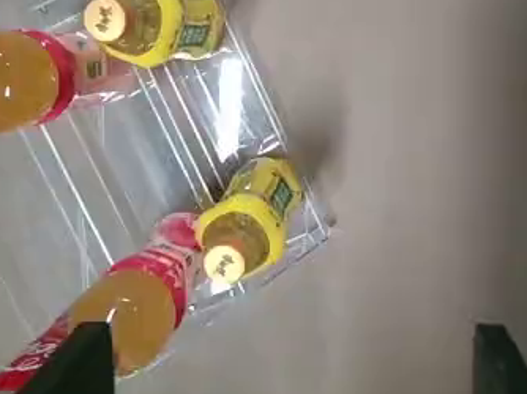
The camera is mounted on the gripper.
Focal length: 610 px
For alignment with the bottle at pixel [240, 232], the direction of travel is left.
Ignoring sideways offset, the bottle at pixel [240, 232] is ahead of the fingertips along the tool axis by 0.280 m.
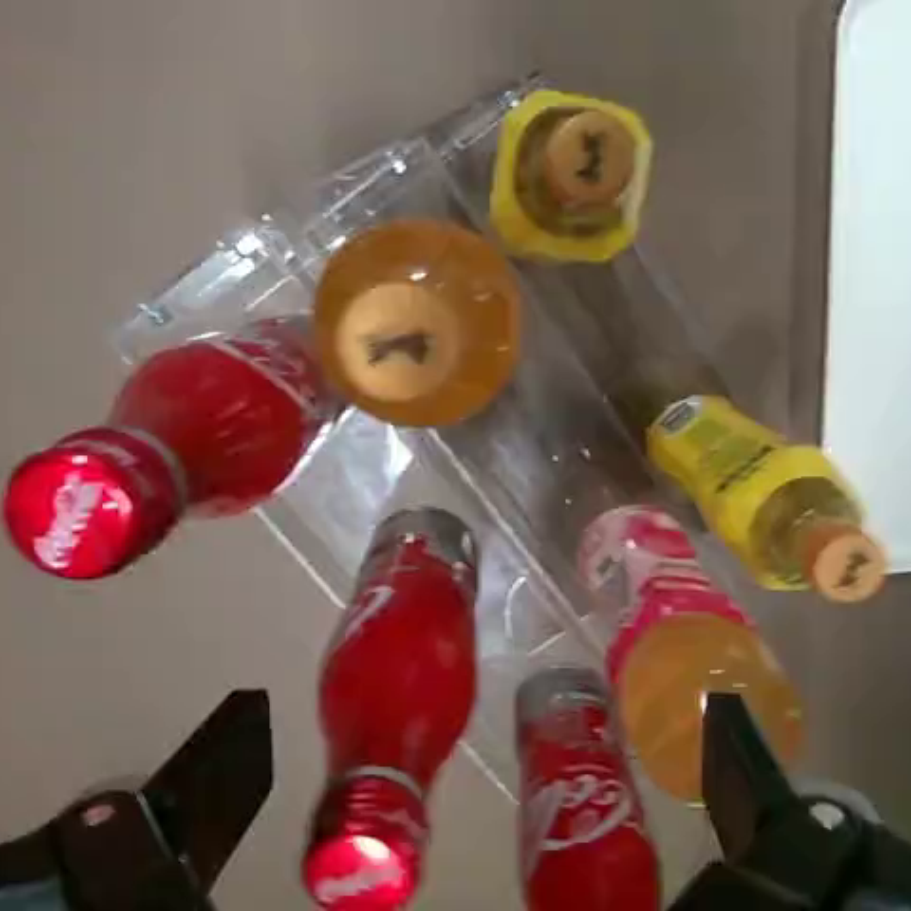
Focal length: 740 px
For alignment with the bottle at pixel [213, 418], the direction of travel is left.
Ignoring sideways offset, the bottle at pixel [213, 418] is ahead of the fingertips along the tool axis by 0.031 m.
